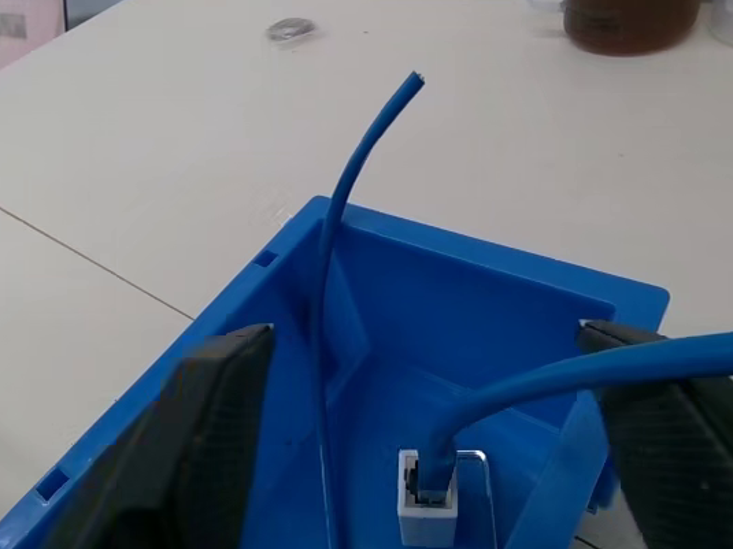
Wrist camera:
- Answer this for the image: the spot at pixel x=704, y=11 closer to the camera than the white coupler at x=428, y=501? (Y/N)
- N
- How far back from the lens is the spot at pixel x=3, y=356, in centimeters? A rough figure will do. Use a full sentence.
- Relative to the camera, the spot at pixel x=3, y=356 sits at a depth of 33 centimeters.
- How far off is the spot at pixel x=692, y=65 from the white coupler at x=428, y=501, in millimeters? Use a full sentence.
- From the white coupler at x=428, y=501 to the spot at pixel x=692, y=65 it is 391 millimeters.
